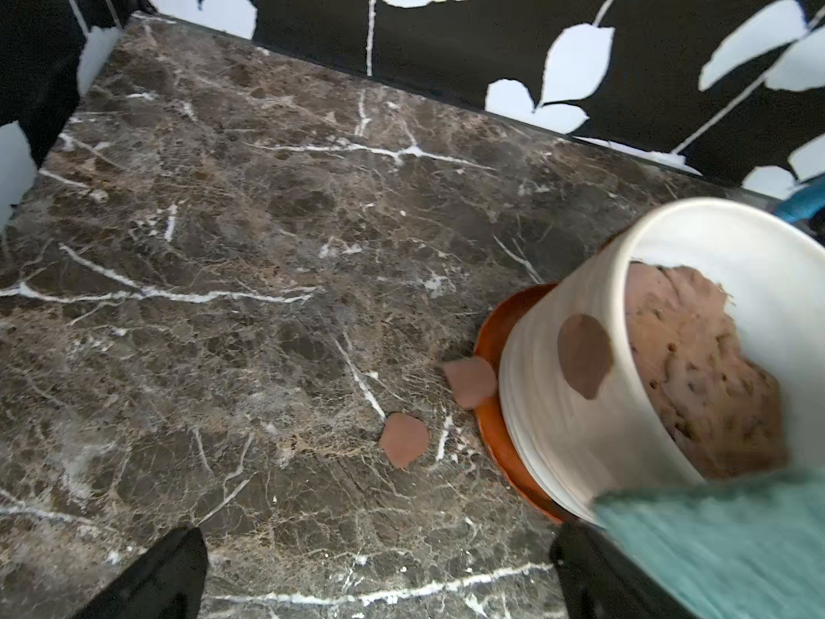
> What is the remaining forward travel for the fingers to reach the teal brush? [cm]
About 1.7 cm.
> Calculate the gripper-frame translation, excluding approach, that aligns the gripper with the teal brush. [cm]
About 13.0 cm to the right and 3.0 cm down.
